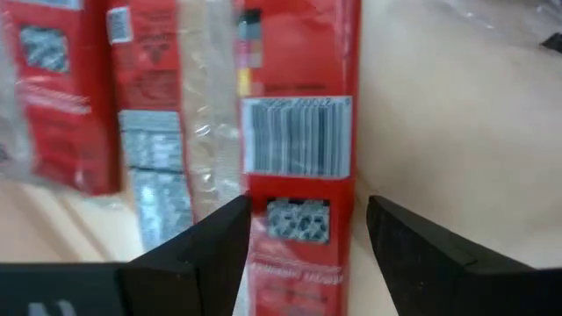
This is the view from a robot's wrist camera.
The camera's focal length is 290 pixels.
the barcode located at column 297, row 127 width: 3.7 cm.
